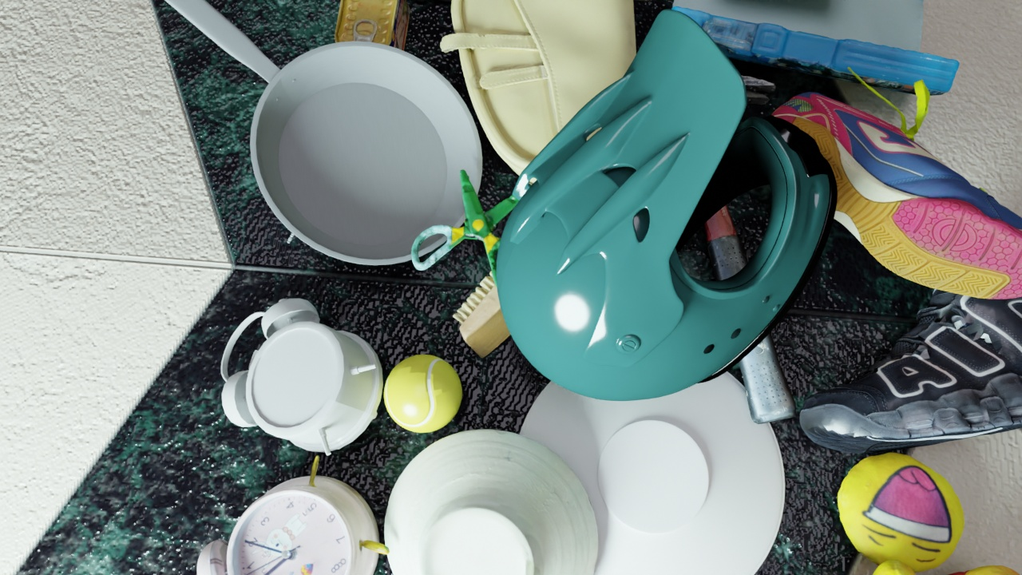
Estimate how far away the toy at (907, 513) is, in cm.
59.2
